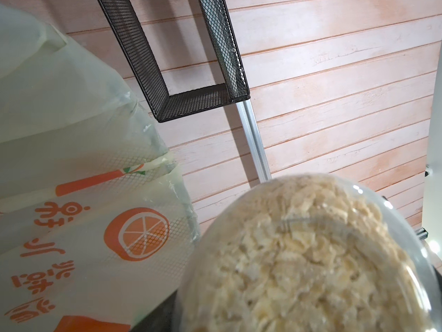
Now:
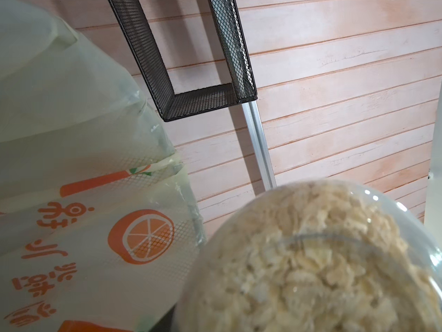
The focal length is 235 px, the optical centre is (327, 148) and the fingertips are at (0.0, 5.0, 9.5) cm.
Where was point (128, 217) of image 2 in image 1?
[123, 216]
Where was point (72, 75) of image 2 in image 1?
[62, 77]
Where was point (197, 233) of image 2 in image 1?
[191, 230]
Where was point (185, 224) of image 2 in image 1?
[179, 221]
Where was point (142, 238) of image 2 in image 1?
[137, 235]
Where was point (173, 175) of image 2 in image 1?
[167, 174]
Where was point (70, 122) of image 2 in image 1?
[64, 123]
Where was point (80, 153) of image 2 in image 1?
[74, 153]
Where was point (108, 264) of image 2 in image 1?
[105, 261]
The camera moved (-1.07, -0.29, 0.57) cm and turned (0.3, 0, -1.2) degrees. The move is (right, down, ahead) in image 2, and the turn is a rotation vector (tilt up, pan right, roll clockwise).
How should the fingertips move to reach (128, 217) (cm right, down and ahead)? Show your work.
In image 1: (123, 216)
Lens distortion: small
With the camera's turn undone = (123, 216) rotated by (-0.3, 0, 1.2) degrees = (121, 213)
Disparity in x = 121 - 128 = -7 px, too small to triangulate
Estimated depth: about 21.2 cm
Right of the camera: about -17.9 cm
Down from the camera: about 5.8 cm
From the fingertips = (right, down, depth) - fingertips = (-17.9, 5.8, 21.2) - (0.0, 5.0, 9.5) = (-17.9, 0.8, 11.7) cm
Would closing now pinch that exact spot? no
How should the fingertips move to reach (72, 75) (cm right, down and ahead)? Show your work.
In image 1: (62, 77)
Lens distortion: small
With the camera's turn undone = (62, 77) rotated by (-0.3, 0, 1.2) degrees = (64, 73)
Disparity in x = 64 - 72 = -8 px, too small to triangulate
Estimated depth: about 13.4 cm
Right of the camera: about -14.6 cm
Down from the camera: about -3.9 cm
From the fingertips = (right, down, depth) - fingertips = (-14.6, -3.9, 13.4) - (0.0, 5.0, 9.5) = (-14.6, -8.9, 3.9) cm
Would closing now pinch that exact spot? no
